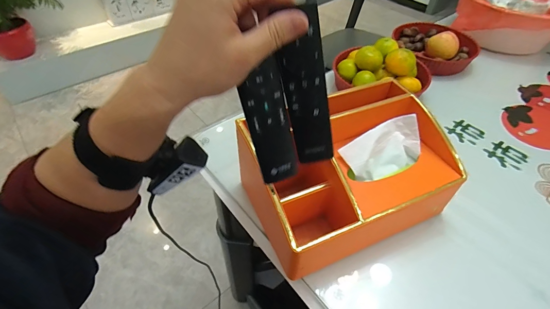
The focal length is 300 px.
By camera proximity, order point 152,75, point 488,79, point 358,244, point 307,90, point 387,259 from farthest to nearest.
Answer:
point 488,79 → point 387,259 → point 358,244 → point 307,90 → point 152,75

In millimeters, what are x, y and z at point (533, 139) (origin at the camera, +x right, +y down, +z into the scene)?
(500, -29, 583)

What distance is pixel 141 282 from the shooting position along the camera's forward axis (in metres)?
1.04

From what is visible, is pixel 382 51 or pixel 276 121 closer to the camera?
pixel 276 121

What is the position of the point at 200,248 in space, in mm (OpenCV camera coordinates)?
(-280, 354, 1136)

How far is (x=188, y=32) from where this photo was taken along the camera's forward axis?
21.2cm

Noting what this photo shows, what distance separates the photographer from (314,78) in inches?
10.30

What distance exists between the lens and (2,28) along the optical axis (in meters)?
1.50

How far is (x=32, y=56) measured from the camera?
5.598ft

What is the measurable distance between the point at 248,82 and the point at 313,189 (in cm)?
18.6

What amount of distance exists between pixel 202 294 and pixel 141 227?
14.54 inches

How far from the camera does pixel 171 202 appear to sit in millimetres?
1309

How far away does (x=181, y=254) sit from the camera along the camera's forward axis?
1.12m

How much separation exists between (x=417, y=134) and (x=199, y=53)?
0.35 m

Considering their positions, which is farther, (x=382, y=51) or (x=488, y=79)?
(x=488, y=79)

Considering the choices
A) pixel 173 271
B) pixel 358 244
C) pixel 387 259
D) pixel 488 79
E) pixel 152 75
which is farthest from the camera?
pixel 173 271

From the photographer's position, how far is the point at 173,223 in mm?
1246

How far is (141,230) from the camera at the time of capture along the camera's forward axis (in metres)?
1.18

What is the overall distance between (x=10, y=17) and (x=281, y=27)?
1986 millimetres

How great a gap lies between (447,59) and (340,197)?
558 millimetres

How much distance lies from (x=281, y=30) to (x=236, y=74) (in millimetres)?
47

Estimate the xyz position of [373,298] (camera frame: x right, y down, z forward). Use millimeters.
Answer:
(198, 288, 604)

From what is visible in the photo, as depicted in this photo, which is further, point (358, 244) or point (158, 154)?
point (358, 244)
